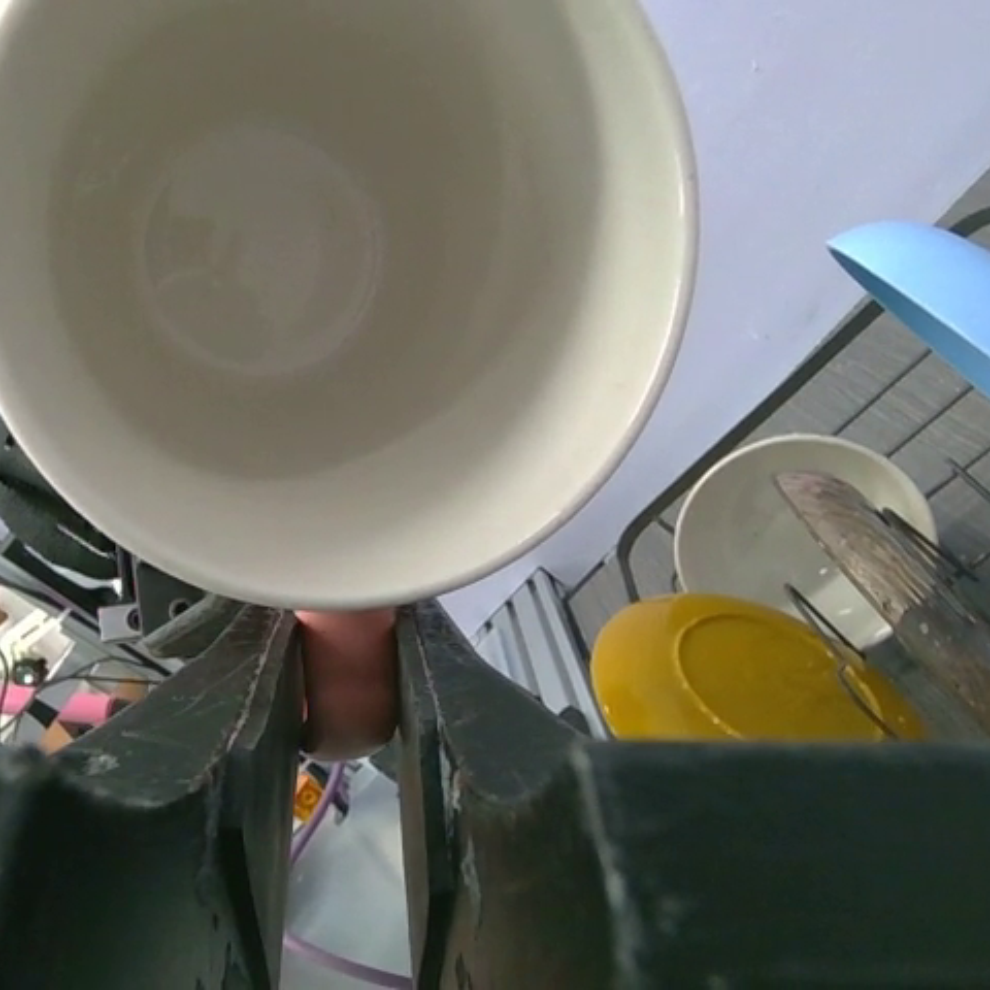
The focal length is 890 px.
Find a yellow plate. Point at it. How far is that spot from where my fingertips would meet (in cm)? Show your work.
Where the fingertips would meet: at (345, 599), depth ~ 14.9 cm
Yellow plate: at (714, 669), depth ~ 38.0 cm
Forward = object depth - fingertip depth = 38.0 - 14.9 = 23.1 cm
Right of the fingertips ~ 15.3 cm
Down from the fingertips ~ 5.6 cm
Distance = sqrt(forward**2 + right**2 + down**2) = sqrt(23.1**2 + 15.3**2 + 5.6**2) = 28.3 cm
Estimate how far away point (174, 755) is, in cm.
7.6
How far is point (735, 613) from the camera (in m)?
0.409
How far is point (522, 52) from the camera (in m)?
0.114
